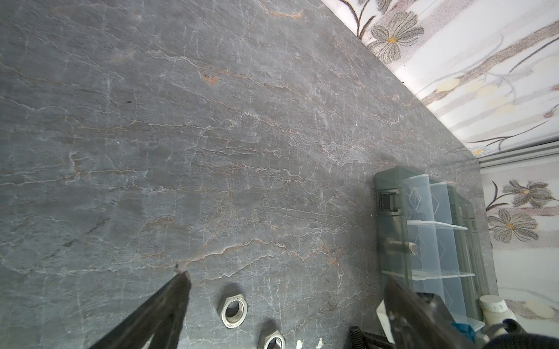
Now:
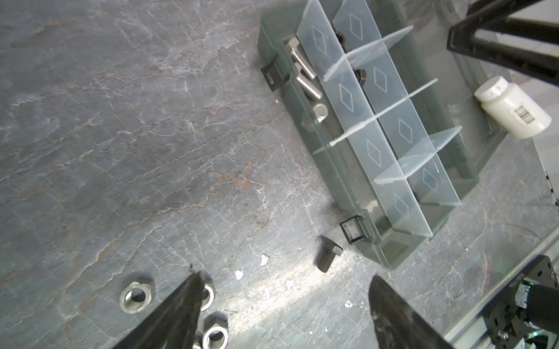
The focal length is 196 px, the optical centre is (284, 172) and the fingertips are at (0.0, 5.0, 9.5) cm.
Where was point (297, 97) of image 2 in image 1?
[396, 227]
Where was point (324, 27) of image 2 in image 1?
[424, 195]
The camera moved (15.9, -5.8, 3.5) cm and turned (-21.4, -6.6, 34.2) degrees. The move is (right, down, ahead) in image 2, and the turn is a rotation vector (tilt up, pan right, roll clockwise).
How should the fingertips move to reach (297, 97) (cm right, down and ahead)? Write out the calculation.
Same point in image 1: (396, 227)
Lens distortion: small
Without the rotation = (396, 227) rotated by (21.4, 6.6, -34.2) degrees = (422, 70)
Parallax in x = 422 - 297 = 125 px
Pixels from centre = 422 - 284 = 138 px
Depth = (focal length * move right - pixels from centre * move ahead) / parallax = (196 * 15.9 - 138 * 3.5) / 125 = (3116.4 - 483) / 125 = 2633.4 / 125 = 21.1 cm
Right of the camera ~ 1.5 cm
Down from the camera ~ -7.6 cm
From the fingertips = (right, down, depth) - fingertips = (1.5, -7.6, 21.1) - (0.0, 5.0, 9.5) = (1.5, -12.6, 11.6) cm
Is that point where the fingertips would close? no
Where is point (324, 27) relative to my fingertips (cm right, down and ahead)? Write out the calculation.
Same point in image 1: (424, 195)
Lens distortion: small
Without the rotation = (424, 195) rotated by (21.4, 6.6, -34.2) degrees = (442, 12)
Parallax in x = 442 - 324 = 118 px
Pixels from centre = 442 - 284 = 158 px
Depth = (focal length * move right - pixels from centre * move ahead) / parallax = (196 * 15.9 - 158 * 3.5) / 118 = (3116.4 - 553) / 118 = 2563.4 / 118 = 21.7 cm
Right of the camera ~ 4.4 cm
Down from the camera ~ -15.1 cm
From the fingertips = (right, down, depth) - fingertips = (4.4, -15.1, 21.7) - (0.0, 5.0, 9.5) = (4.4, -20.1, 12.2) cm
Is that point where the fingertips would close? no
